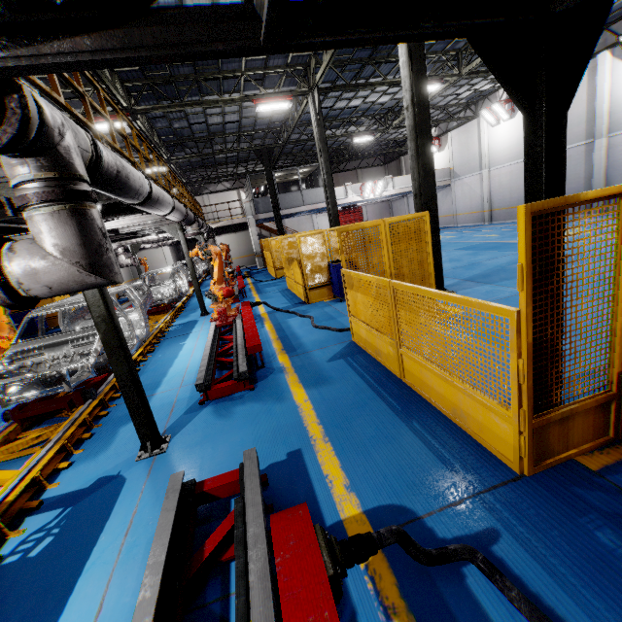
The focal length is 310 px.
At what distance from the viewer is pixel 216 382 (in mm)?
5320

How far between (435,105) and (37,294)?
2735cm

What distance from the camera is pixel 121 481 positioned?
3.60 m

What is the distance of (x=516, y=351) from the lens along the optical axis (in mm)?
2404

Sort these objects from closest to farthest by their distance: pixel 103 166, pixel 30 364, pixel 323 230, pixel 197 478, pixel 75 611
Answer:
pixel 75 611, pixel 103 166, pixel 197 478, pixel 30 364, pixel 323 230

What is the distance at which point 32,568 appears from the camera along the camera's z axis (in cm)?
273

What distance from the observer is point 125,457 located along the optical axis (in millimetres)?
4035

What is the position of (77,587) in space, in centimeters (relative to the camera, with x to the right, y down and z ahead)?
(-187, 221, 248)

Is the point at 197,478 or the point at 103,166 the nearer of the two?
the point at 103,166

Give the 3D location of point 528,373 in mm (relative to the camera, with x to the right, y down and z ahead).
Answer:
(1692, 488, 2422)

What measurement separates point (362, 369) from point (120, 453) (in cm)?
364

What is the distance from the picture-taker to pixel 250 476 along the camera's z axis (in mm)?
2754

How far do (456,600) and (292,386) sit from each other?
3371mm

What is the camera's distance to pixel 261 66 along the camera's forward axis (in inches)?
514

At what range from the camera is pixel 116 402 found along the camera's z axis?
570cm

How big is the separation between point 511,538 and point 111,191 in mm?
5099

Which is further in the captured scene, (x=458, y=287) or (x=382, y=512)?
(x=458, y=287)

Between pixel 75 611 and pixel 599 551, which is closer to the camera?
pixel 599 551

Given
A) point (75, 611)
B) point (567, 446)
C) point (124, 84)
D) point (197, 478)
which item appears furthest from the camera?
point (124, 84)

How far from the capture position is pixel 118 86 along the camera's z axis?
1155cm

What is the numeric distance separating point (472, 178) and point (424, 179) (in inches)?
875

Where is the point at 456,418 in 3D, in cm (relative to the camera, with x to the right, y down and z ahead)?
(162, 120, 346)

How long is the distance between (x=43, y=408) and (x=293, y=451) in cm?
441
